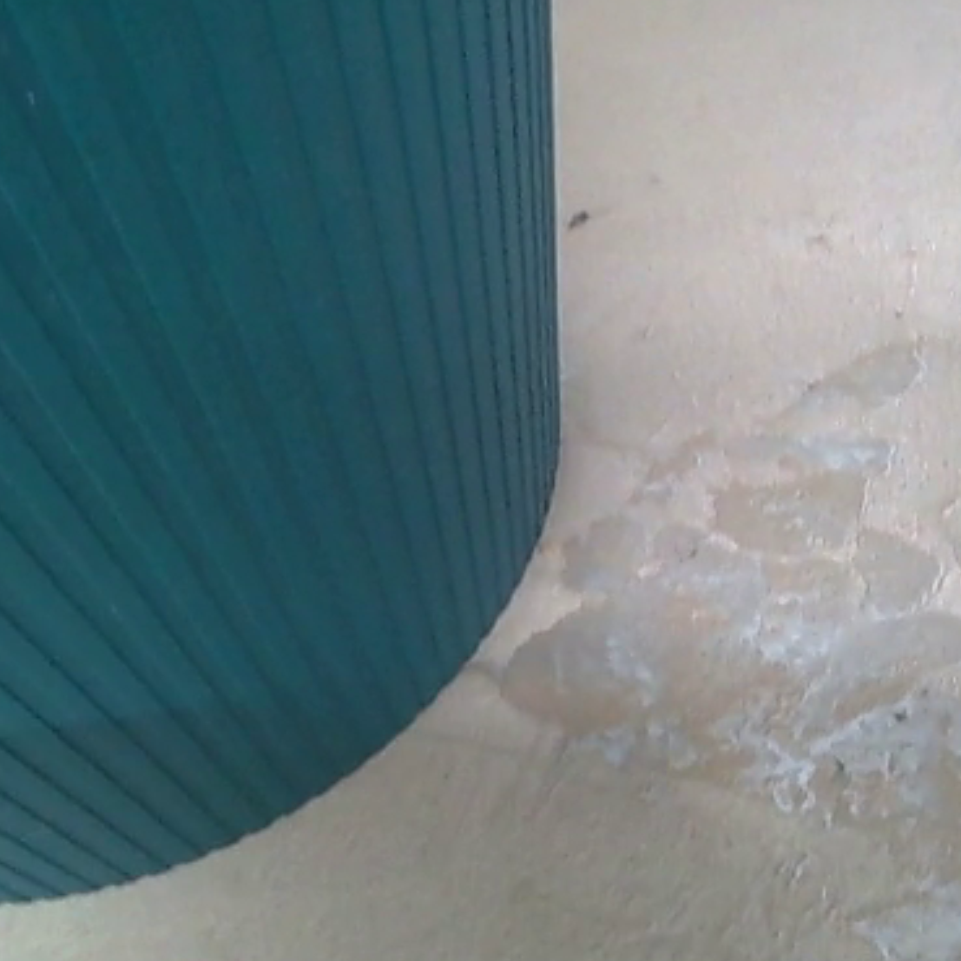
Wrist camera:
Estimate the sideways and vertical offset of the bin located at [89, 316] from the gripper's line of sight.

3.5 centimetres to the left and 4.6 centimetres up

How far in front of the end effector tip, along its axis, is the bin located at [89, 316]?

2.0 centimetres

